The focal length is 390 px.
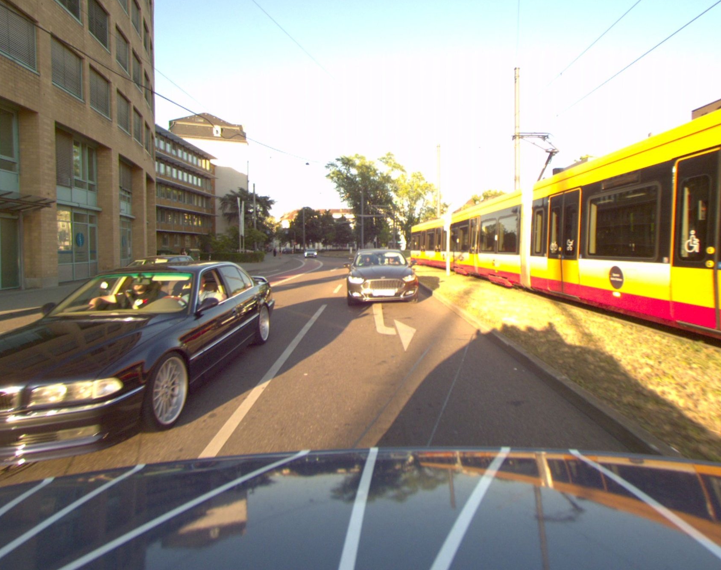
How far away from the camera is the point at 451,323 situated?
806 cm

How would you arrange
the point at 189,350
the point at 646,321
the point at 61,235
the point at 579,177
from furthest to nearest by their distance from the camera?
the point at 61,235 > the point at 579,177 > the point at 646,321 > the point at 189,350

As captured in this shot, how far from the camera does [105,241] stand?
68.1ft

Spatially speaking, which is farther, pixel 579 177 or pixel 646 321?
pixel 579 177

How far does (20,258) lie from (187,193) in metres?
45.0

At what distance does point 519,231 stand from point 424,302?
3.57m

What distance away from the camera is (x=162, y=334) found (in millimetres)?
3860

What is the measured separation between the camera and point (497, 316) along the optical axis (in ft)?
26.5

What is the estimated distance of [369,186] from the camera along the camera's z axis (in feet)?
247

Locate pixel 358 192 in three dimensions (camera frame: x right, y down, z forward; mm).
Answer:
(-255, -17799, 73052)

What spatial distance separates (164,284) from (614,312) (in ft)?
23.9

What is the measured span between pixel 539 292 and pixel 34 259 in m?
18.1

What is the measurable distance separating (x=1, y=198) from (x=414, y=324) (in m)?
14.1

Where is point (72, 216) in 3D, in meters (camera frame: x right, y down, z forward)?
(-13.28, -3.20, 18.33)

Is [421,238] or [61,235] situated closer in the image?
[61,235]

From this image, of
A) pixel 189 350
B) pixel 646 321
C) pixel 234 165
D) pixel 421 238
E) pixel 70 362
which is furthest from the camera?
pixel 234 165

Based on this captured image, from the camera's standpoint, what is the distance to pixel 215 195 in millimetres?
61836

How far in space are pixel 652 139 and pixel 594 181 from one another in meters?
1.18

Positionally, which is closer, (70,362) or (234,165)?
(70,362)

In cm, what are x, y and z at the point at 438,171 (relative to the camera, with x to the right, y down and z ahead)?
(744, -1068, 3558)

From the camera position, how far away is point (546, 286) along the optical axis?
32.1ft

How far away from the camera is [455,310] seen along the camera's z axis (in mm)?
8872

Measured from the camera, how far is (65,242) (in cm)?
1799
